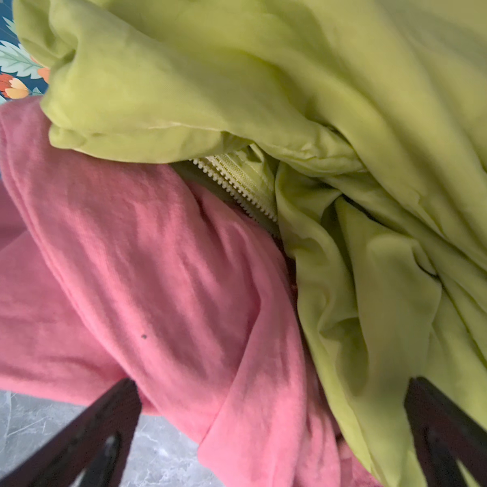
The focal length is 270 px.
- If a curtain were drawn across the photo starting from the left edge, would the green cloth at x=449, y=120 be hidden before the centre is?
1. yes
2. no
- 2. no
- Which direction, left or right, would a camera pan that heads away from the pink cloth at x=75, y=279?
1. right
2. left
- 1. right
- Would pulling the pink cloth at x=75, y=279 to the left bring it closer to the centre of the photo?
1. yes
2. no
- 2. no
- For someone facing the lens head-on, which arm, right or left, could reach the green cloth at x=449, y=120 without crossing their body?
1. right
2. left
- 2. left
